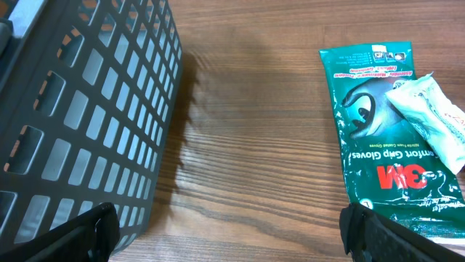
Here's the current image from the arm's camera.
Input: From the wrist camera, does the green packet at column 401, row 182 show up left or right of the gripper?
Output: Confirmed: right.
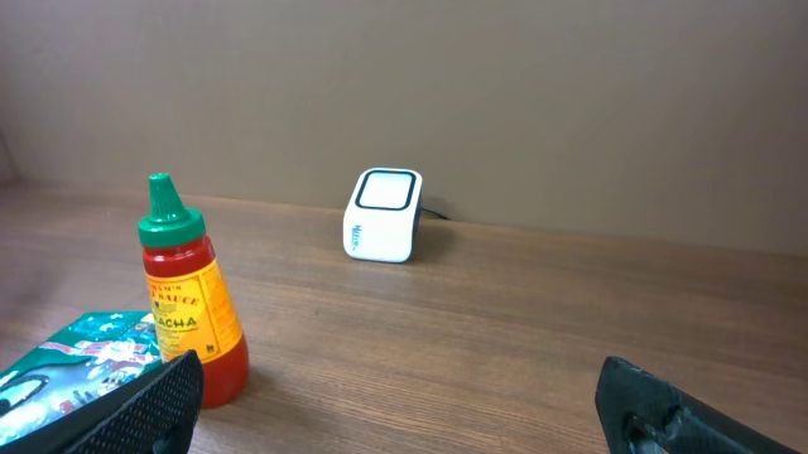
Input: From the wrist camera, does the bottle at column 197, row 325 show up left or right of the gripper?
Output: Confirmed: left.
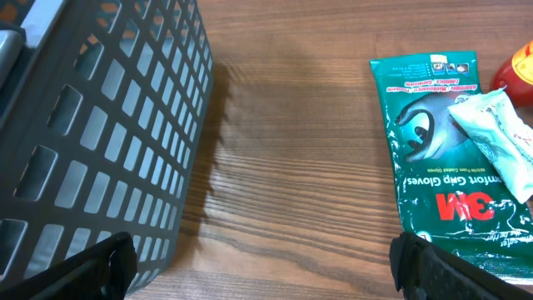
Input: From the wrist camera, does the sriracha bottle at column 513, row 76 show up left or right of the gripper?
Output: Confirmed: right.
